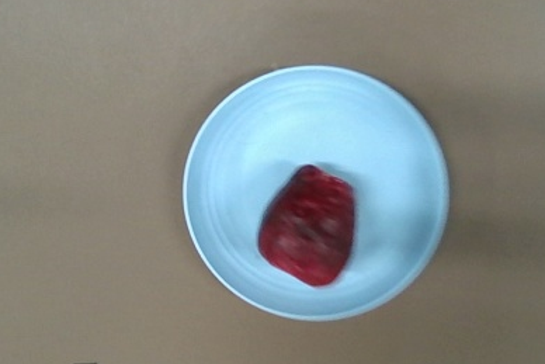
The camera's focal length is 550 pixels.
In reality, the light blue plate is 8 in wide.
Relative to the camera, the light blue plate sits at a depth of 16 in.
